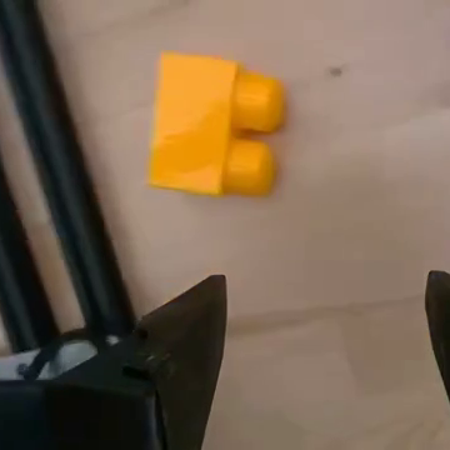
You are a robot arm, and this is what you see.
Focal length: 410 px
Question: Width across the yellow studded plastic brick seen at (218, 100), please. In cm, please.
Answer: 5.5 cm

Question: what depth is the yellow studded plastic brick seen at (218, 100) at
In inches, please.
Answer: Its depth is about 7.4 in.

